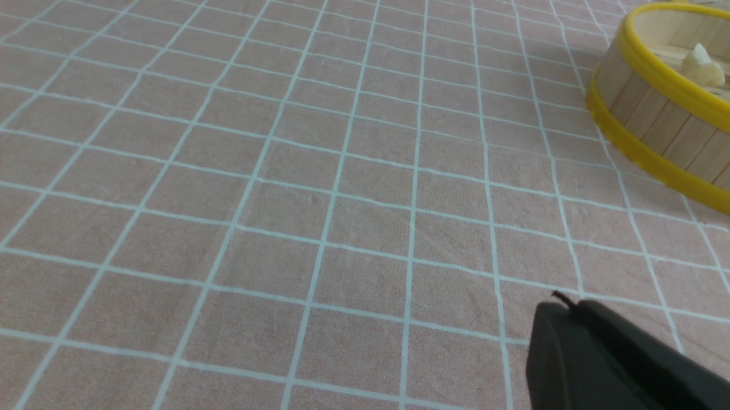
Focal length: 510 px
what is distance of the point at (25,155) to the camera Its depth is about 27.5 cm.
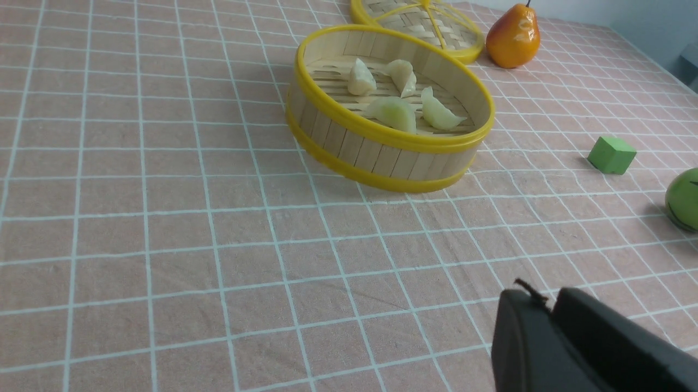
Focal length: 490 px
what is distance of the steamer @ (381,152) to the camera Its depth is about 46.6 cm.
